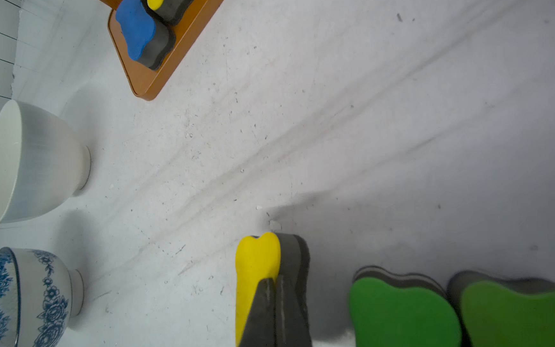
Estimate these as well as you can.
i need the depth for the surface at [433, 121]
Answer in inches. About 4 inches.
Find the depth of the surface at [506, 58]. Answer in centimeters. About 9 centimeters.
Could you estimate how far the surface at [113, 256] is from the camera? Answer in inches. About 9 inches.
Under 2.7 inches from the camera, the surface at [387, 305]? No.
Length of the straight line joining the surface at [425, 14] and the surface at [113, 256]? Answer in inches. About 12 inches.
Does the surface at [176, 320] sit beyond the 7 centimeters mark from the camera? Yes.
